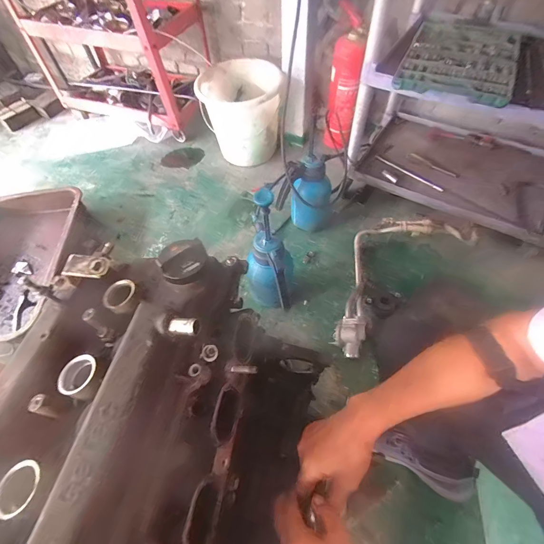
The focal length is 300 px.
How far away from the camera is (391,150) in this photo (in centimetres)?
115.5

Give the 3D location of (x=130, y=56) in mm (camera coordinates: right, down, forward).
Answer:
(-712, -1081, 1517)

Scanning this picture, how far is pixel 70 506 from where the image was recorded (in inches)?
8.41

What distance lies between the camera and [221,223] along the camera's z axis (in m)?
1.161

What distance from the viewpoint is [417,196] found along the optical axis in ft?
3.440

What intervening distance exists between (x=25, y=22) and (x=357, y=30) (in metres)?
1.314

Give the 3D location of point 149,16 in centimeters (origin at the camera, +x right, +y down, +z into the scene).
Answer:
(-46.5, -97.0, 114.9)

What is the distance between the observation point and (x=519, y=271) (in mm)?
1085

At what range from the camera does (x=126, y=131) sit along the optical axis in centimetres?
146.7

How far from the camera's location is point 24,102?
1.458m

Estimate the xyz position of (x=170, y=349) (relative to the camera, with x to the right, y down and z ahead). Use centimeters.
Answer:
(-9.7, 7.4, 28.9)

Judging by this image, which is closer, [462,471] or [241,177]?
[462,471]

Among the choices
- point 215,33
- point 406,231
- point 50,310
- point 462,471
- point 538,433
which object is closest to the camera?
point 50,310

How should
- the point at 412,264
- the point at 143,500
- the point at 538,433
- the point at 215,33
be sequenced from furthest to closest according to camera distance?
the point at 215,33 > the point at 412,264 > the point at 538,433 > the point at 143,500

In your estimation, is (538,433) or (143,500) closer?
(143,500)

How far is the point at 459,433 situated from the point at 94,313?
0.626 metres

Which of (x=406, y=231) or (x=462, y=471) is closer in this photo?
(x=462, y=471)

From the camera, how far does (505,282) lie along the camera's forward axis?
1134 millimetres

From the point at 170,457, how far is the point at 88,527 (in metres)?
0.069

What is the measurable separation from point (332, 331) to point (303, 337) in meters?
0.088

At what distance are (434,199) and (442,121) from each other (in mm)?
438

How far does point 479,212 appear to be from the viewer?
3.201 ft

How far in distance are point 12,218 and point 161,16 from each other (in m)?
0.928
